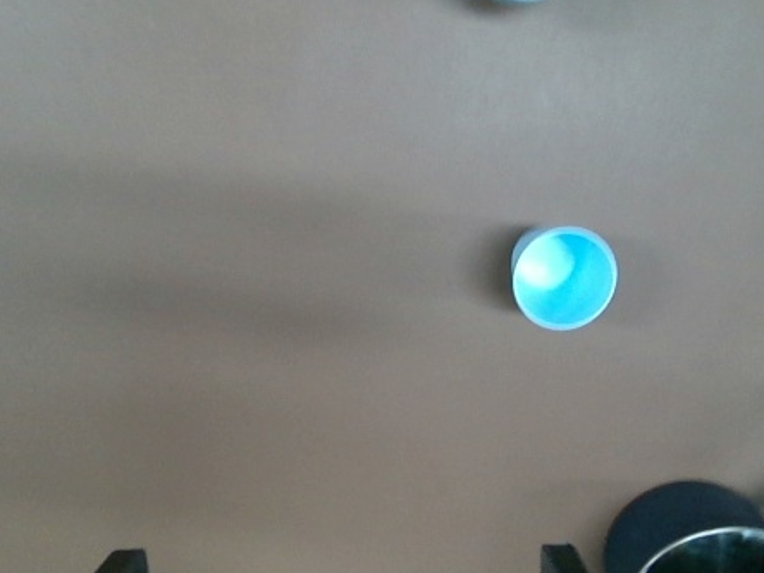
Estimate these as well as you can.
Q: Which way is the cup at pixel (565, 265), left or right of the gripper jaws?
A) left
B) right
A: B
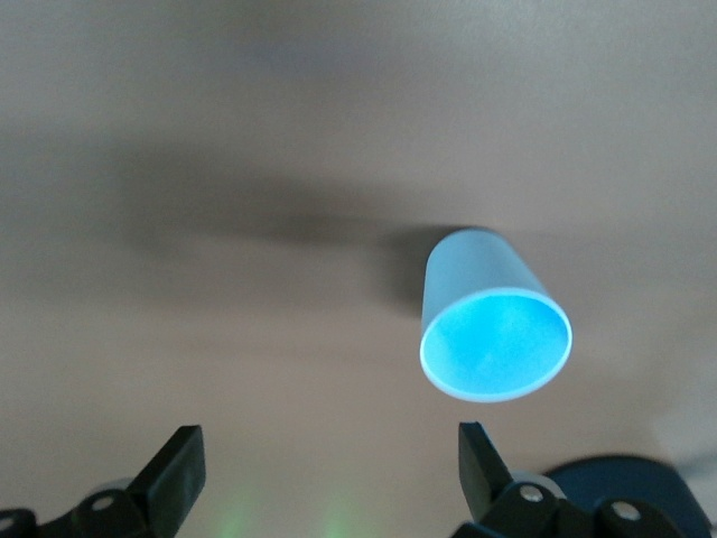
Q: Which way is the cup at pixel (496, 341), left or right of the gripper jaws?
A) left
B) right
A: B
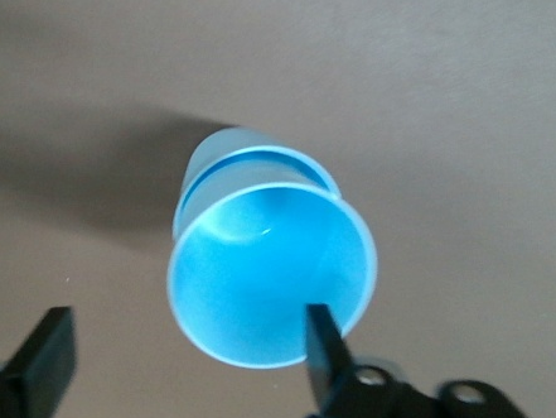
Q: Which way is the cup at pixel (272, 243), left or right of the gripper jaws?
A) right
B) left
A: A
